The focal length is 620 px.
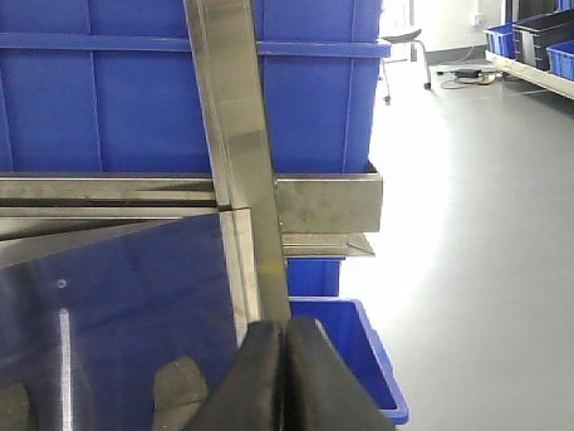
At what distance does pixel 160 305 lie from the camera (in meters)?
0.494

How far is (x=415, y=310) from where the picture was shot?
221.4cm

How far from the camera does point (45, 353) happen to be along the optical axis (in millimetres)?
444

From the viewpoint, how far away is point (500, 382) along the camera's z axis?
1.827m

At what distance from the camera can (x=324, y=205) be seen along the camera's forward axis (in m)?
0.744

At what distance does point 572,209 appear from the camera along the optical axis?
113.02 inches

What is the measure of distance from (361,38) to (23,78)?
385 mm

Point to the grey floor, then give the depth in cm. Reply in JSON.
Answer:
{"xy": [533, 280], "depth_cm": 232.4}

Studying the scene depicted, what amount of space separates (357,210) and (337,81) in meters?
0.157

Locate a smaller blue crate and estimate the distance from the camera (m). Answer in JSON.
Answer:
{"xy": [363, 351], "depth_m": 1.250}

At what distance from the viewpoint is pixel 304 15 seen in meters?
0.705

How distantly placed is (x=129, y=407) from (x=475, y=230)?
100.19 inches

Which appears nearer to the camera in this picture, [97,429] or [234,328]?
[97,429]

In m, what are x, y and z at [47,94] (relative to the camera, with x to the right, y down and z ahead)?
(-0.271, -0.137, 0.701)

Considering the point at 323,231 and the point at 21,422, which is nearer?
the point at 21,422

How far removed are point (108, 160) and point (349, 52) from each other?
30.9 centimetres

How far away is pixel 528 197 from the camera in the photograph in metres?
3.032

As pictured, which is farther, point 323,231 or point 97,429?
point 323,231

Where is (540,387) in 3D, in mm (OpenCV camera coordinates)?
(723, 491, 1795)
